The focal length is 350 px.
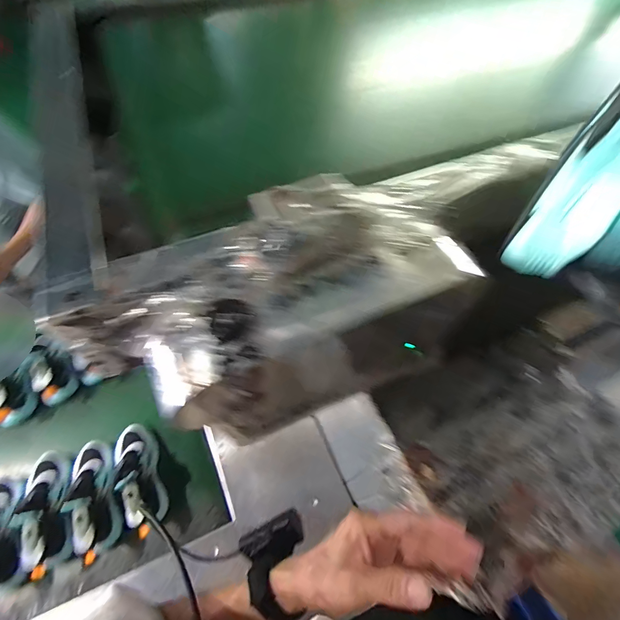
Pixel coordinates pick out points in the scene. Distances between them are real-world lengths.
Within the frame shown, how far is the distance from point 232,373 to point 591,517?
440 mm

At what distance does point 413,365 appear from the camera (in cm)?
41.4

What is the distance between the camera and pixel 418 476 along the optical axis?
402 millimetres

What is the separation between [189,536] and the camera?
0.722 m

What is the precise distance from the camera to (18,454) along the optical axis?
83.9cm

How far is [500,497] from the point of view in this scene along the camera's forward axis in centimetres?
39.4

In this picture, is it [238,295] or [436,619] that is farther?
[436,619]

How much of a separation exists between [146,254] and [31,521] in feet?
2.237

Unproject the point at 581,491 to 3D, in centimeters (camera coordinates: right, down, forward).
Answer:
(31.6, 21.1, 40.3)

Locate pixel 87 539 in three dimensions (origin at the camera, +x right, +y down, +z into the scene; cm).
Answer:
(-40.6, 41.9, 63.4)

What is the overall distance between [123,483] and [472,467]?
0.626 m

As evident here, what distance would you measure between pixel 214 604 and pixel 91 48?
69.3 cm

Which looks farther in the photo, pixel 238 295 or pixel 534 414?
pixel 534 414

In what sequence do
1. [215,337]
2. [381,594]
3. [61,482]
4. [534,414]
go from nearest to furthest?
[215,337] < [381,594] < [534,414] < [61,482]

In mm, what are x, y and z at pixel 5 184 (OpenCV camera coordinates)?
(-827, -342, 943)

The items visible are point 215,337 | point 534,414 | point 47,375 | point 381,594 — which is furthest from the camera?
point 47,375

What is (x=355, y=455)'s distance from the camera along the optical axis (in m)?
0.769

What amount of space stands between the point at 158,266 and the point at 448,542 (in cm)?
34.9

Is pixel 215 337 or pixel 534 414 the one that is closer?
pixel 215 337

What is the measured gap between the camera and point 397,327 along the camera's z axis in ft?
1.300

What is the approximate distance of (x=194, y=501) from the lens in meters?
0.749

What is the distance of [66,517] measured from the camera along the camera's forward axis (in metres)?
0.637

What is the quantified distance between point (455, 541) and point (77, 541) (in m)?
0.665
